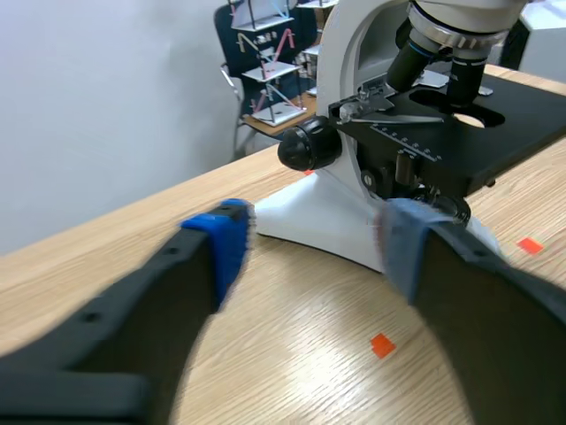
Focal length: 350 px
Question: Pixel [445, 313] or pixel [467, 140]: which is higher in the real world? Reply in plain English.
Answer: Pixel [445, 313] is higher.

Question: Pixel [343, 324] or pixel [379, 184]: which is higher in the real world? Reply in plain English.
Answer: Pixel [379, 184] is higher.

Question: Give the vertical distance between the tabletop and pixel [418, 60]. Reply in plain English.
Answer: Its height is 22.5 cm.

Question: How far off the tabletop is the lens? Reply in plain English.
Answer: The camera is at 31.2 cm.

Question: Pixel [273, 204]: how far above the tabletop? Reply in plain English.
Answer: It's 5.2 cm up.

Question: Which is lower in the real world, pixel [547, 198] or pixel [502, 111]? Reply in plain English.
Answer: Pixel [547, 198] is lower.

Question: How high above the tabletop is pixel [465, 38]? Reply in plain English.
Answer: Its height is 24.2 cm.

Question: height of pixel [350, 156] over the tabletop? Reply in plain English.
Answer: It's 11.6 cm up.

